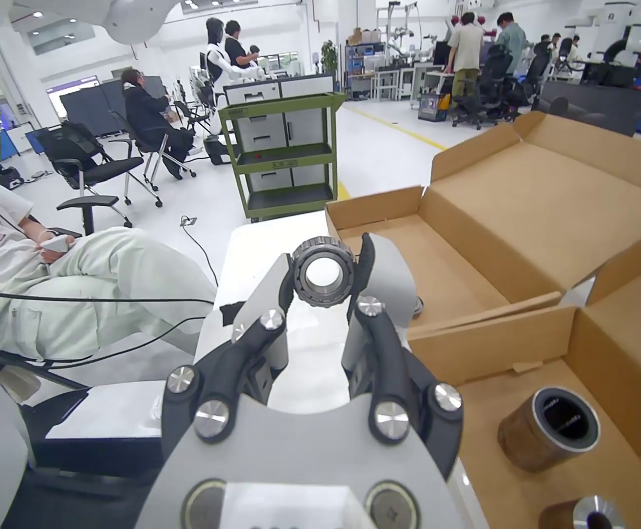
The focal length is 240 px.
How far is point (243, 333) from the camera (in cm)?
8.2
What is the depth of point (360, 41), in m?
4.547
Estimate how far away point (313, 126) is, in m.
1.604
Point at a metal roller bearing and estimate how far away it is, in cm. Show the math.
Pixel: (314, 248)
Endpoints: (323, 236), (323, 306)
Size in the image = 306 - 236 = 70 px
True size: about 3.7 cm
Depth = focal length * true size / size in the image = 240 * 3.7 / 70 = 12.7 cm
